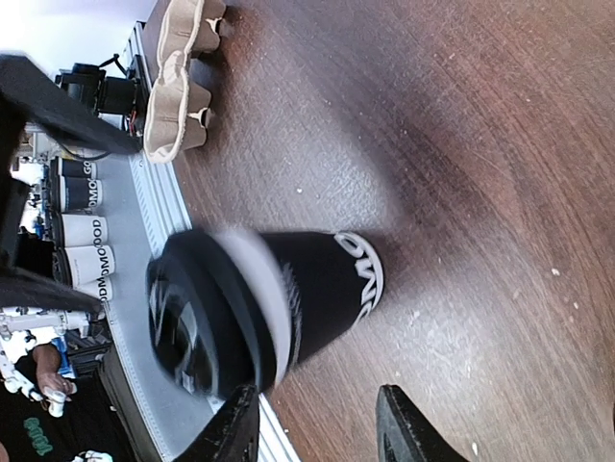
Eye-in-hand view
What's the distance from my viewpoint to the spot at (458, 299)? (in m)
0.171 m

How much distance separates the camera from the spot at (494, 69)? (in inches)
5.7 in

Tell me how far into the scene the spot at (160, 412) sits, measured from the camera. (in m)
0.517 m

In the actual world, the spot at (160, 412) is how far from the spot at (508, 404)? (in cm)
60.6 cm

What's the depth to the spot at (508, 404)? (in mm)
149 mm

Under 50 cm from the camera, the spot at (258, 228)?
yes

